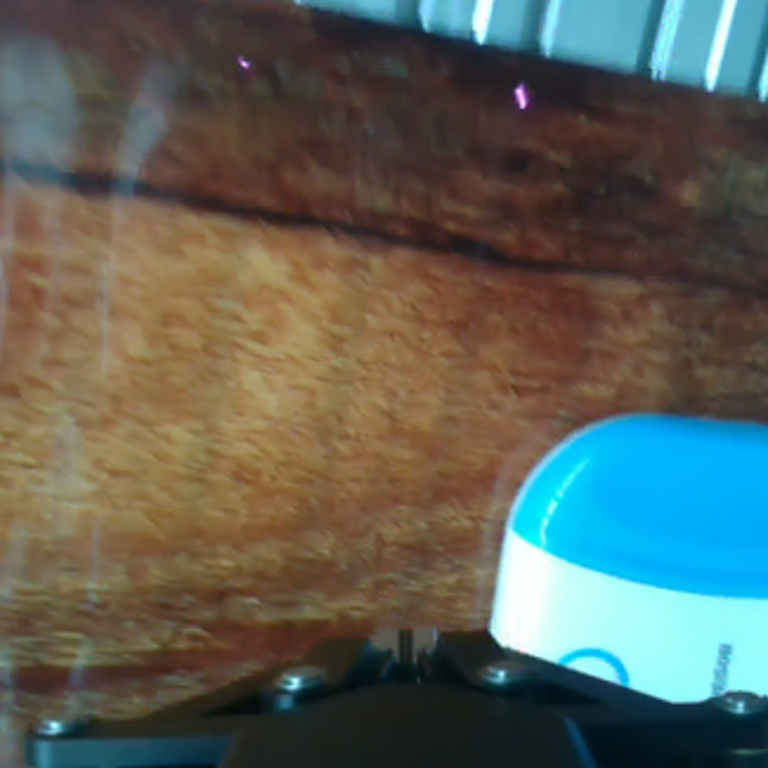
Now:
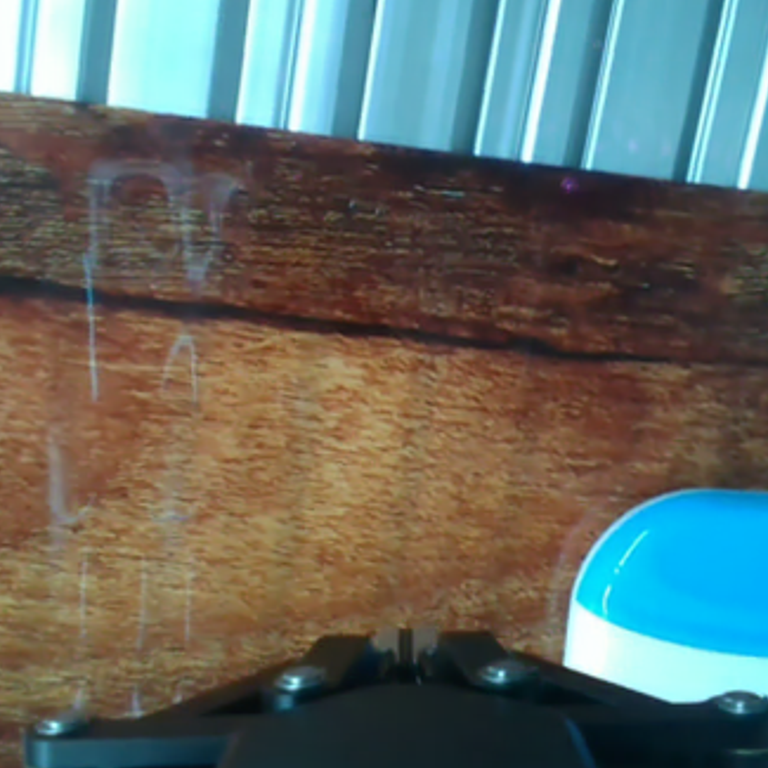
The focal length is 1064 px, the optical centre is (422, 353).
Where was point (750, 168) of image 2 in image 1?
[718, 65]
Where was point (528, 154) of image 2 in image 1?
[481, 32]
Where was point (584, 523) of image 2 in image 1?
[524, 449]
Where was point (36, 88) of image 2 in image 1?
out of view
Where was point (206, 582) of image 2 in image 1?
[108, 497]
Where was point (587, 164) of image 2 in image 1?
[545, 47]
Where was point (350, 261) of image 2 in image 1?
[279, 139]
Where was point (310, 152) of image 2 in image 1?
[238, 11]
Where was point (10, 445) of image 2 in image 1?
out of view
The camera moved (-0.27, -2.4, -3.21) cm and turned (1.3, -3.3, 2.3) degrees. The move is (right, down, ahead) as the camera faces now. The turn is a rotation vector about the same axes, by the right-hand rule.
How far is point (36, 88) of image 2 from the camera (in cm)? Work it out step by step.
Same point in image 1: out of view, so can't triangulate
Depth by eye ≈ 32.8 cm
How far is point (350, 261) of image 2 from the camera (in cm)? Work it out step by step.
Same point in image 1: (279, 139)
Lens distortion: small
Corrected for the turn = (279, 139) rotated by (-1.3, 3.3, -2.3) degrees = (334, 170)
Shift in y = 170 − 261 = -91 px
Pixels from centre = 170 − 353 = -183 px
Depth = (focal length × move down − pixels from centre × move ahead) / shift = (1064 × (-2.4) − (-183) × (-3.21)) / (-91) = (-2553.6 − 587.43) / (-91) = -3141.03 / (-91) = 34.5 cm
